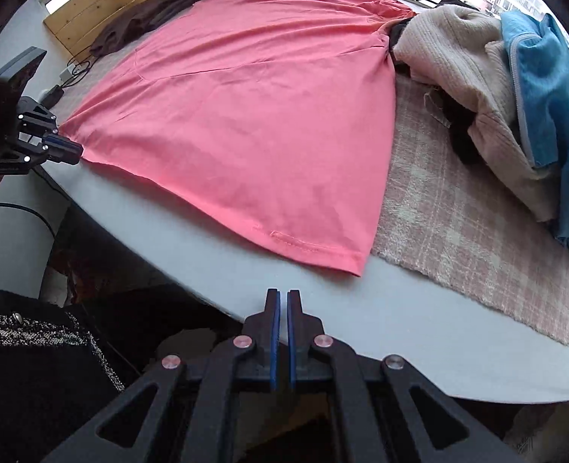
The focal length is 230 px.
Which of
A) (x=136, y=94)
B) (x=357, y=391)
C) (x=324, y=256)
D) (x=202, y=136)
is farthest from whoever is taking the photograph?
(x=136, y=94)

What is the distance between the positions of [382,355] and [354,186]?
11.1cm

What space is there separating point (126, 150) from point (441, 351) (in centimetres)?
31.3

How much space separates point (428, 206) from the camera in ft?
0.467

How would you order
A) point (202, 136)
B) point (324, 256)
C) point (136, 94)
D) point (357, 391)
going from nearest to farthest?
1. point (357, 391)
2. point (324, 256)
3. point (202, 136)
4. point (136, 94)

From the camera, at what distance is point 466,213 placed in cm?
13.8

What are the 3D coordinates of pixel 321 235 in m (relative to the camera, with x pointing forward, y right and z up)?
(0.140, 0.023, -0.002)

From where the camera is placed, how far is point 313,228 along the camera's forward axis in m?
0.142

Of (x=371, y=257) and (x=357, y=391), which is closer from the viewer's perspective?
(x=357, y=391)

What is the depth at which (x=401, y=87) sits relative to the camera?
183mm

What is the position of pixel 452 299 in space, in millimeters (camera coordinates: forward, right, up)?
(122, 114, -46)

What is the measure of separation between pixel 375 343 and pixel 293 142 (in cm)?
14.9

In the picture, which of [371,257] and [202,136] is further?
[202,136]

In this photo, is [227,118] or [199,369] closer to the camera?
[199,369]

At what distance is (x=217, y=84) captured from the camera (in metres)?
0.194

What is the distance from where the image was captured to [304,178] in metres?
0.154

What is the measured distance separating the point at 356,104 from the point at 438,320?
0.181 meters

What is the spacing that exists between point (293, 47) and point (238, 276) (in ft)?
0.827

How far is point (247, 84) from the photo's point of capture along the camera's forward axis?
18.9cm

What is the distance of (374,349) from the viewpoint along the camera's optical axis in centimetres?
12.0

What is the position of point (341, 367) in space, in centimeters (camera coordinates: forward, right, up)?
(6.3, 1.8, -4.3)

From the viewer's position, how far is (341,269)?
0.132 meters

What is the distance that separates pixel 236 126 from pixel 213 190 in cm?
6.0
